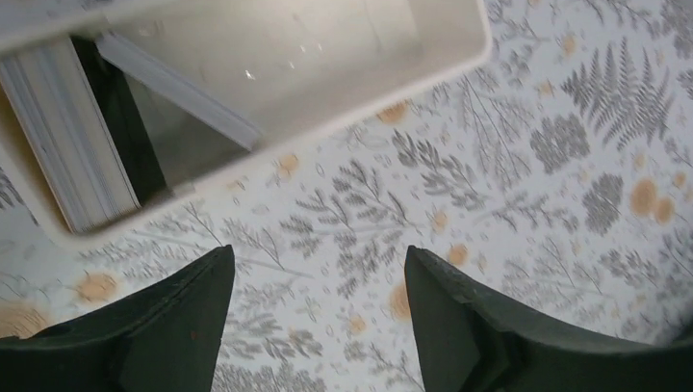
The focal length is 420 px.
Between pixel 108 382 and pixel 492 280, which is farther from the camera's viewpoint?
pixel 492 280

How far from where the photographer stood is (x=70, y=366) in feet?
0.170

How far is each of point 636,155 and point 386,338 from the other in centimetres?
31.9

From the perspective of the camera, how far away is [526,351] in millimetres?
64

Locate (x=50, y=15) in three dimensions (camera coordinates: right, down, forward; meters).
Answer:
(-0.164, -0.100, 0.222)

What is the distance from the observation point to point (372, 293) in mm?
331

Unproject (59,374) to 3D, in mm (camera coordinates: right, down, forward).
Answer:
(-36, 22, 49)

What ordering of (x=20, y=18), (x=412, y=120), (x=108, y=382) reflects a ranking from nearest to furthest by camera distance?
(x=108, y=382), (x=20, y=18), (x=412, y=120)

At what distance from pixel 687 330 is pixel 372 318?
438 millimetres

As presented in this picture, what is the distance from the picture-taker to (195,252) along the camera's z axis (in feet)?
0.891

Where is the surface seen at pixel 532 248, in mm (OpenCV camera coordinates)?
(174, 49, 393)

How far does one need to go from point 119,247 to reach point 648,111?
49.3cm

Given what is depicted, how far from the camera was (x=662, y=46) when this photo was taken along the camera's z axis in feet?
1.383

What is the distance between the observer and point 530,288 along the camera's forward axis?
0.400m

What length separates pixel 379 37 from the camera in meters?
0.296

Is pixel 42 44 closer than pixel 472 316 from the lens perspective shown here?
No

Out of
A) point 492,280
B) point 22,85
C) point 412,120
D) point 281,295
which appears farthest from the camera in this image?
point 492,280

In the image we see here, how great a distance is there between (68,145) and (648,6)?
49.4 centimetres

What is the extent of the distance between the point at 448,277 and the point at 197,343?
0.068 m

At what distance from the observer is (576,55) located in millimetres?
379

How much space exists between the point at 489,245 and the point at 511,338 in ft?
1.041

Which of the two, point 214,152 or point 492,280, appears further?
point 492,280

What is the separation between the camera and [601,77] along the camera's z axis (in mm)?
395
